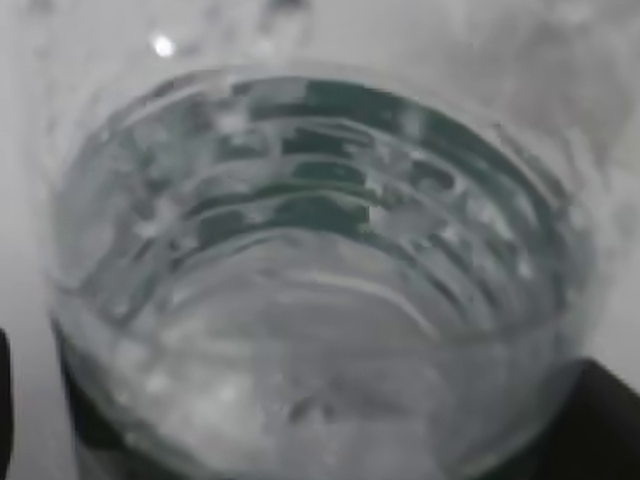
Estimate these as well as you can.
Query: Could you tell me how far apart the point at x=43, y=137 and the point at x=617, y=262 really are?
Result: The vector from the point at x=43, y=137 to the point at x=617, y=262 has a length of 15.5 centimeters.
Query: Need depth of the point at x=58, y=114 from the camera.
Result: The point at x=58, y=114 lies at roughly 23.9 centimeters from the camera.
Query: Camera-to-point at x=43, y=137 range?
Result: The distance between the lens and the point at x=43, y=137 is 23.1 centimeters.
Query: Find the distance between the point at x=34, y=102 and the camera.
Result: The point at x=34, y=102 lies at roughly 24.2 centimeters from the camera.
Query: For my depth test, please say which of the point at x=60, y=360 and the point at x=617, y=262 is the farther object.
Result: Of the point at x=60, y=360 and the point at x=617, y=262, the one with the larger depth is the point at x=617, y=262.
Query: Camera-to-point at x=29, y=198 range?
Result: The distance from the camera to the point at x=29, y=198 is 21.2 centimeters.
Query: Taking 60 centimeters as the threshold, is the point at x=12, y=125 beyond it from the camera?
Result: No
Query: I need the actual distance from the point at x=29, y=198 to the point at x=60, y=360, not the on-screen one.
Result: Measured point to point, the point at x=29, y=198 and the point at x=60, y=360 are 5.5 centimeters apart.
